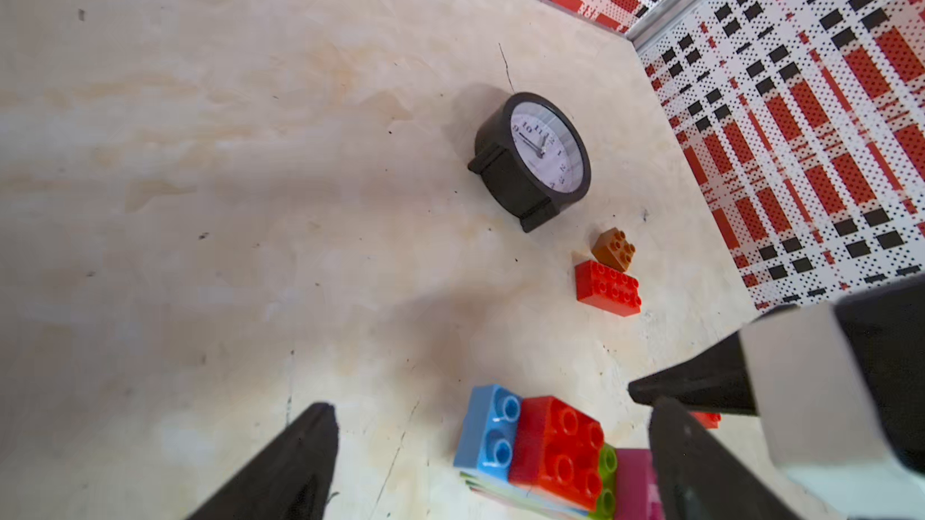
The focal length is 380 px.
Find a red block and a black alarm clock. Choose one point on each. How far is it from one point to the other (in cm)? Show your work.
Red block: at (559, 436), depth ≈ 16.0 cm
Black alarm clock: at (532, 163), depth ≈ 33.1 cm
Gap in the image plane ≈ 12.5 cm
Depth gap = 33.1 - 16.0 = 17.1 cm
Total distance = √(gap in the image plane² + depth gap²) = √(12.5² + 17.1²) = 21.2 cm
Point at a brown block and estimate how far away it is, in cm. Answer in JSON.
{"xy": [611, 250], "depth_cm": 36.4}
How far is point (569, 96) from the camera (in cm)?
47.2
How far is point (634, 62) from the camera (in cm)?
65.1
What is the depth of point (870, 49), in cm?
51.2
